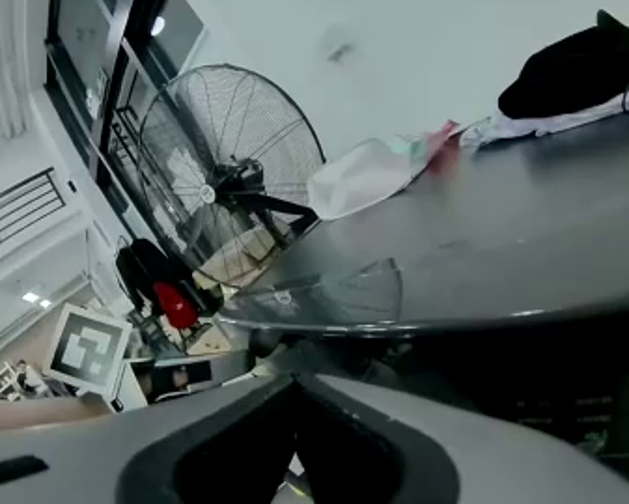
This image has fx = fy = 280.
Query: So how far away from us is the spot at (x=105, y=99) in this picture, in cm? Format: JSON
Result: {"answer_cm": 207.8}
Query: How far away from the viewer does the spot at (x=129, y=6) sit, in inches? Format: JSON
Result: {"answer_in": 51.9}
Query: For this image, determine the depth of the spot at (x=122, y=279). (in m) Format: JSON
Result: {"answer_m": 2.950}
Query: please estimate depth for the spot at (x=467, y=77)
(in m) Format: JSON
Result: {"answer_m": 0.633}
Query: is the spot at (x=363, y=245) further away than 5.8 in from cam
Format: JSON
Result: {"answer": true}
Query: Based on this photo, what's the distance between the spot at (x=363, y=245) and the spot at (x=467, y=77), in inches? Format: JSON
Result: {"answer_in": 27.0}
